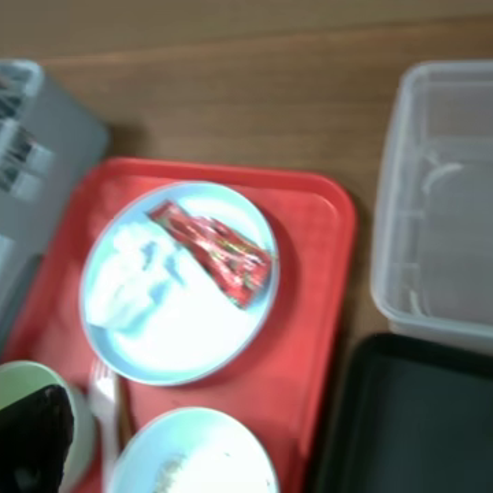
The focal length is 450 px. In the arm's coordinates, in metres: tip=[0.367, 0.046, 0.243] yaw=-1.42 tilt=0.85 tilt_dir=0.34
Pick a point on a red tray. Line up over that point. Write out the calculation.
Red tray: pixel (266, 389)
Going straight down, the gripper lands at: (358, 427)
Gap right in the image ≈ -0.071 m
Gap up in the image ≈ 0.028 m
Image right, in the arm's axes = (cos(yaw), sin(yaw)) = (cos(-1.42), sin(-1.42)) = (0.150, -0.989)
Image up, in the arm's axes = (-sin(yaw), cos(yaw)) = (0.989, 0.150)
Move = gap right × image right + gap up × image up = -0.071 × (0.150, -0.989) + 0.028 × (0.989, 0.150) = (0.017, 0.074) m
New position = tip + move = (0.367, 0.046) + (0.017, 0.074) = (0.384, 0.120) m
Length of the move = √(0.017² + 0.074²) = 0.076 m
Lined up to begin with (within 0.02 m)? 0.076 ≥ 0.02, so no
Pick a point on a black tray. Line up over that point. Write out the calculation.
Black tray: pixel (412, 438)
Going straight down, the gripper lands at: (358, 427)
Gap right in the image ≈ 0.037 m
Gap up in the image ≈ -0.008 m
Image right, in the arm's axes = (cos(yaw), sin(yaw)) = (cos(-1.42), sin(-1.42)) = (0.150, -0.989)
Image up, in the arm's axes = (-sin(yaw), cos(yaw)) = (0.989, 0.150)
Move = gap right × image right + gap up × image up = 0.037 × (0.150, -0.989) + (-0.008) × (0.989, 0.150) = (-0.002, -0.038) m
New position = tip + move = (0.367, 0.046) + (-0.002, -0.038) = (0.365, 0.008) m
Length of the move = √((-0.002)² + (-0.038)²) = 0.038 m
Lined up to begin with (within 0.02 m)? 0.038 ≥ 0.02, so no
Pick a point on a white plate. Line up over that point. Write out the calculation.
White plate: pixel (162, 354)
Going straight down, the gripper lands at: (358, 427)
Gap right in the image ≈ -0.162 m
Gap up in the image ≈ 0.058 m
Image right, in the arm's axes = (cos(yaw), sin(yaw)) = (cos(-1.42), sin(-1.42)) = (0.150, -0.989)
Image up, in the arm's axes = (-sin(yaw), cos(yaw)) = (0.989, 0.150)
Move = gap right × image right + gap up × image up = -0.162 × (0.150, -0.989) + 0.058 × (0.989, 0.150) = (0.033, 0.169) m
New position = tip + move = (0.367, 0.046) + (0.033, 0.169) = (0.400, 0.215) m
Length of the move = √(0.033² + 0.169²) = 0.172 m
Lined up to begin with (within 0.02 m)? 0.172 ≥ 0.02, so no
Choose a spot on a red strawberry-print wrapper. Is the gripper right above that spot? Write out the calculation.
Red strawberry-print wrapper: pixel (232, 259)
Going straight down, the gripper lands at: (358, 427)
Gap right in the image ≈ -0.099 m
Gap up in the image ≈ 0.133 m
Image right, in the arm's axes = (cos(yaw), sin(yaw)) = (cos(-1.42), sin(-1.42)) = (0.150, -0.989)
Image up, in the arm's axes = (-sin(yaw), cos(yaw)) = (0.989, 0.150)
Move = gap right × image right + gap up × image up = -0.099 × (0.150, -0.989) + 0.133 × (0.989, 0.150) = (0.117, 0.118) m
New position = tip + move = (0.367, 0.046) + (0.117, 0.118) = (0.484, 0.164) m
Length of the move = √(0.117² + 0.118²) = 0.166 m
Lined up (within 0.02 m)? 0.166 ≥ 0.02, so no
